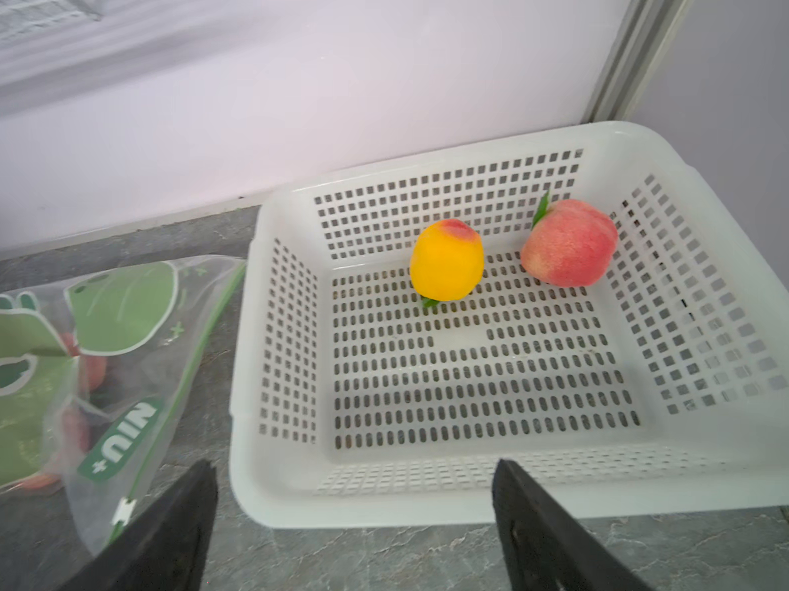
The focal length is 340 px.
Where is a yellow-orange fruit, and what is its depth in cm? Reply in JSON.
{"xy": [447, 261], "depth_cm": 30.0}
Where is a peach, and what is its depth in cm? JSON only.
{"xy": [571, 244], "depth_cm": 28.2}
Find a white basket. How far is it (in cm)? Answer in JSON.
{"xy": [647, 386], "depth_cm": 28.0}
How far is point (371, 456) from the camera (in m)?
0.30
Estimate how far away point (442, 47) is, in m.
0.34
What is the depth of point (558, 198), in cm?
33.2
